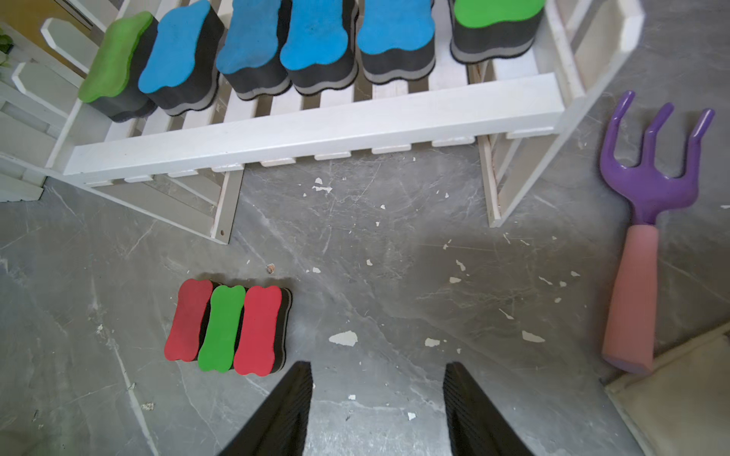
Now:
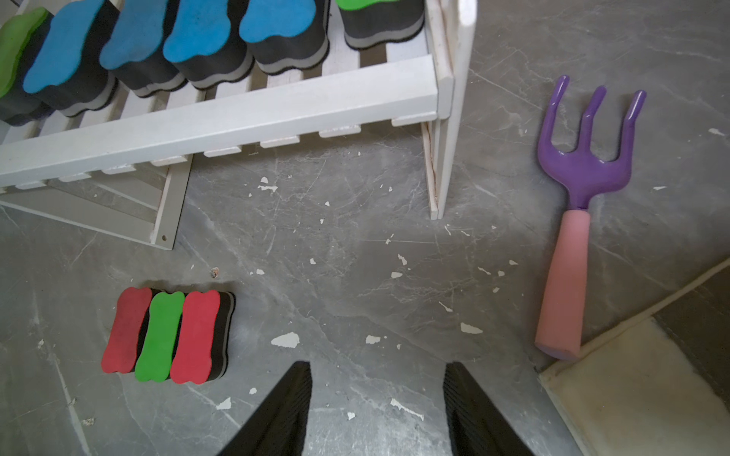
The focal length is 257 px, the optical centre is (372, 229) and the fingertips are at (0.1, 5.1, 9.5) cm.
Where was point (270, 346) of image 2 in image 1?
[328, 344]
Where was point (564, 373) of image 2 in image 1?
[633, 386]
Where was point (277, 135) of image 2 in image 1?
[391, 142]
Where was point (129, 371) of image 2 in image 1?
[192, 360]
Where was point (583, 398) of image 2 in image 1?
[653, 413]
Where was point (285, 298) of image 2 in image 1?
[342, 297]
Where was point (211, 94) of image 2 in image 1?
[315, 100]
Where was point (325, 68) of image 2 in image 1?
[431, 80]
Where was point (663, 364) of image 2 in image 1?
out of view
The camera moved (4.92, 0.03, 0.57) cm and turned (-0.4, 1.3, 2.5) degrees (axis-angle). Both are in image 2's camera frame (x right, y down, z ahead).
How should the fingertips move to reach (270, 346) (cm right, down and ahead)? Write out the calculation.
In image 1: (328, 344)
Lens distortion: small
Without the rotation = (328, 344) rotated by (0.4, -1.3, -2.5) degrees = (327, 344)
Shift in x = 327 − 270 = 57 px
Pixels from centre = 327 − 372 = -45 px
Depth = (focal length × move right − pixels from centre × move ahead) / shift = (257 × 4.92 − (-45) × 0.57) / 57 = (1264.44 − (-25.65)) / 57 = 1290.09 / 57 = 22.6 cm
Right of the camera ≈ -9.0 cm
Down from the camera ≈ 9.7 cm
From the fingertips = (right, down, depth) − fingertips = (-9.0, 9.7, 22.6) − (0.1, 5.1, 9.5) = (-9.1, 4.6, 13.1) cm
Between the fingers? no
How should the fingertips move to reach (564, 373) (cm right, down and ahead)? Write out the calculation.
In image 1: (633, 386)
Lens distortion: small
Without the rotation = (633, 386) rotated by (0.4, -1.3, -2.5) degrees = (627, 369)
Shift in x = 627 − 564 = 63 px
Pixels from centre = 627 − 372 = 255 px
Depth = (focal length × move right − pixels from centre × move ahead) / shift = (257 × 4.92 − 255 × 0.57) / 63 = (1264.44 − 145.35) / 63 = 1119.09 / 63 = 17.8 cm
Right of the camera ≈ 13.3 cm
Down from the camera ≈ 9.3 cm
From the fingertips = (right, down, depth) − fingertips = (13.3, 9.3, 17.8) − (0.1, 5.1, 9.5) = (13.2, 4.2, 8.3) cm
Between the fingers? no
